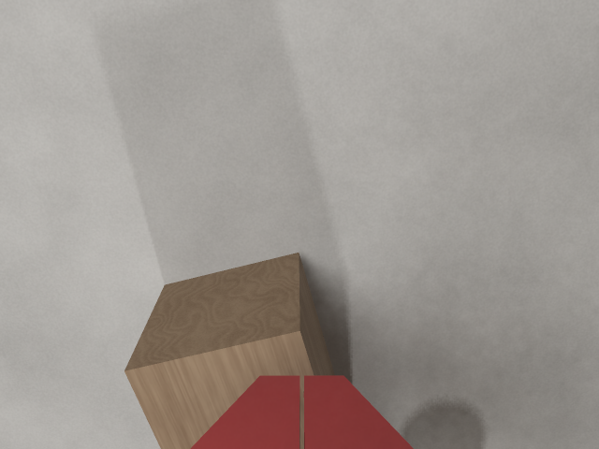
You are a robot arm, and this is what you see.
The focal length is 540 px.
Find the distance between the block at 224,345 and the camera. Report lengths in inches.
5.3 inches
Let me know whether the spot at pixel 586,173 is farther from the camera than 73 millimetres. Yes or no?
yes
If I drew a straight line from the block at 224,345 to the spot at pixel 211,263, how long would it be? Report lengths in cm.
4.5 centimetres
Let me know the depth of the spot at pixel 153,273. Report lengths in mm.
176 millimetres
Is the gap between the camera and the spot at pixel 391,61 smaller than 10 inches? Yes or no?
yes
